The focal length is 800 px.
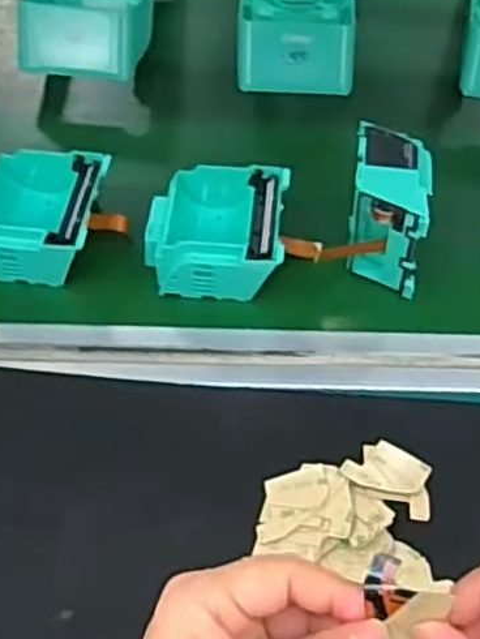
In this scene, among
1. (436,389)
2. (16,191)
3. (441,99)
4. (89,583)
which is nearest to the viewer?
(89,583)

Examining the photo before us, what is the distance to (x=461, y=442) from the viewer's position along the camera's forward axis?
15.76 inches

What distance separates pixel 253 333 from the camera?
1.497ft

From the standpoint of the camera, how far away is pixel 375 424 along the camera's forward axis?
408 mm

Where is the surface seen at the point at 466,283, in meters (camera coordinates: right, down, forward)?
(0.139, -0.022, 0.477)

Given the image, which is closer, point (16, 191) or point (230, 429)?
point (230, 429)

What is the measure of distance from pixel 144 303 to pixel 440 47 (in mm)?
303

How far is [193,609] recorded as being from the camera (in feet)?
0.89

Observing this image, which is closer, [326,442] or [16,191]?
[326,442]

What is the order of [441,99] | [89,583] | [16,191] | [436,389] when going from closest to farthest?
1. [89,583]
2. [436,389]
3. [16,191]
4. [441,99]

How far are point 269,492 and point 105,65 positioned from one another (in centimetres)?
32.5

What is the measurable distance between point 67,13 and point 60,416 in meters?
0.28

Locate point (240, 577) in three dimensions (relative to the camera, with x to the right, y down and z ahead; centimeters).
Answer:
(0.1, 8.7, 27.4)

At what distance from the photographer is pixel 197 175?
489 mm

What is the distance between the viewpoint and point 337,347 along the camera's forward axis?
17.66 inches

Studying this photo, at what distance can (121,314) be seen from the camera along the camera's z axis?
1.555ft

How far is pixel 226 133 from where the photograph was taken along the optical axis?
55.5 cm

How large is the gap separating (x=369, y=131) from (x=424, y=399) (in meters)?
0.15

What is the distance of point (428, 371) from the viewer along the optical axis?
43.7cm

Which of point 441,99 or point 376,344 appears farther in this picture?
point 441,99

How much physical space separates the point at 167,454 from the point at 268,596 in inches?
5.58

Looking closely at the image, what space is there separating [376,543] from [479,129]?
31.5 cm

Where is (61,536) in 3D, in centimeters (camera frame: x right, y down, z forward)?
(-8.1, 10.1, 38.6)
